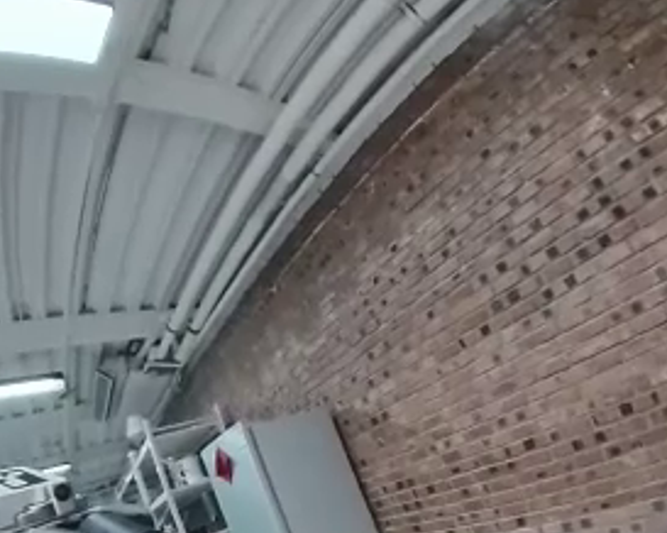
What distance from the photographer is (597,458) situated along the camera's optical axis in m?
0.941

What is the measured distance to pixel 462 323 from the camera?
140.8cm

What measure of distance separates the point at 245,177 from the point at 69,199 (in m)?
0.996

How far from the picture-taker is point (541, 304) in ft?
3.907

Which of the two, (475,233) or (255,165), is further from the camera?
(255,165)

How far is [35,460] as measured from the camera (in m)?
4.133

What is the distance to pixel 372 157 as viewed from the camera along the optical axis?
186.7 cm

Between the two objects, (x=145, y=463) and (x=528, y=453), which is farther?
(x=145, y=463)

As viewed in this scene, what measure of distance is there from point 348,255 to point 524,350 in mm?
996

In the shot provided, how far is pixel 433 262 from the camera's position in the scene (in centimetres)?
154.3

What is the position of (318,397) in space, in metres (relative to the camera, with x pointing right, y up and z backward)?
(-0.092, -0.724, -1.995)

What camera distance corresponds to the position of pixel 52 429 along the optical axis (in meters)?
3.870

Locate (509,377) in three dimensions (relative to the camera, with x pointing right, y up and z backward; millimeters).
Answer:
(654, -382, -1233)

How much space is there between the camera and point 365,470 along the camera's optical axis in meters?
1.685

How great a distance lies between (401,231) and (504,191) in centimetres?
48.5

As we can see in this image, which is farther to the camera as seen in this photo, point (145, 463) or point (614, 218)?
point (145, 463)

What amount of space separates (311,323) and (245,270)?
589 millimetres

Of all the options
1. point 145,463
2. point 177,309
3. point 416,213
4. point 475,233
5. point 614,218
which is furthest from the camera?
point 145,463

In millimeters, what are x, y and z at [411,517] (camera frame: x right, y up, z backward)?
(366, -1169, -1443)

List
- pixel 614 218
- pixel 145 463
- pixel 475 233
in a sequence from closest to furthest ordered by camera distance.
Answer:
1. pixel 614 218
2. pixel 475 233
3. pixel 145 463

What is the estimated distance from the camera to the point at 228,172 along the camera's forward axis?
2.250m

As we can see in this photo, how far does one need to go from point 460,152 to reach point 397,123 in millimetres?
397

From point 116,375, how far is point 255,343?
5.131 feet
